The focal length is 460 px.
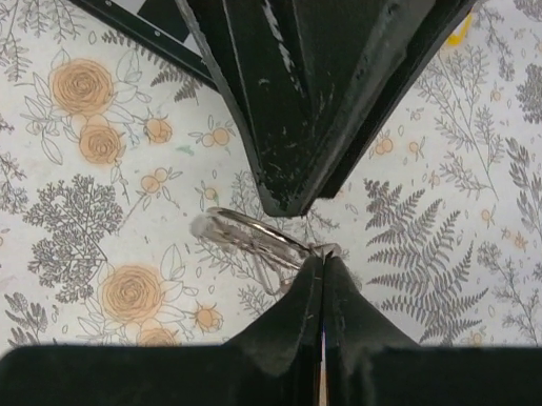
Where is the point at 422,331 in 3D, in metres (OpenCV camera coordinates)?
(0.125, 0.106, 0.361)

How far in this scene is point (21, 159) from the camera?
1.060 ft

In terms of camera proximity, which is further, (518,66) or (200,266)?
(518,66)

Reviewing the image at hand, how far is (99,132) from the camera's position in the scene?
33.2 cm

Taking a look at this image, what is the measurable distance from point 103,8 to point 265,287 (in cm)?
22.1

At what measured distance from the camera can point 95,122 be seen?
332 millimetres

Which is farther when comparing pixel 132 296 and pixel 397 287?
pixel 397 287

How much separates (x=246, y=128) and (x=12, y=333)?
0.865ft

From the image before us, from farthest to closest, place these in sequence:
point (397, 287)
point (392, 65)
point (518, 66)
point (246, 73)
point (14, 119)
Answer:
point (518, 66) → point (397, 287) → point (14, 119) → point (246, 73) → point (392, 65)

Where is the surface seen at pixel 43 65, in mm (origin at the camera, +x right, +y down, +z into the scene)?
(-152, -93, 329)

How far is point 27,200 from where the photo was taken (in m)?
0.322

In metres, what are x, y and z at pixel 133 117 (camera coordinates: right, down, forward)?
(-0.096, -0.060, 0.336)

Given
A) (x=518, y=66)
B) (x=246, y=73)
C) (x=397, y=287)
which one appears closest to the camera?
(x=246, y=73)

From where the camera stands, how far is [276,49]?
12.2 centimetres

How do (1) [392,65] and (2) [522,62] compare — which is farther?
(2) [522,62]

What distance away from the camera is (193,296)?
1.098 feet

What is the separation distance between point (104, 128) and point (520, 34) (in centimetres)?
36.4

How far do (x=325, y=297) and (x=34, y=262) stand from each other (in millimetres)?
274

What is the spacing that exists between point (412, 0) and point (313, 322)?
2.75 inches

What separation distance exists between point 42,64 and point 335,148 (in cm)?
27.8

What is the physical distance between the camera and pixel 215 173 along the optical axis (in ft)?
1.123

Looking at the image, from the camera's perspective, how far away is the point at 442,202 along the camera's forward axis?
37.0 centimetres

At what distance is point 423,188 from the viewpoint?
368 millimetres
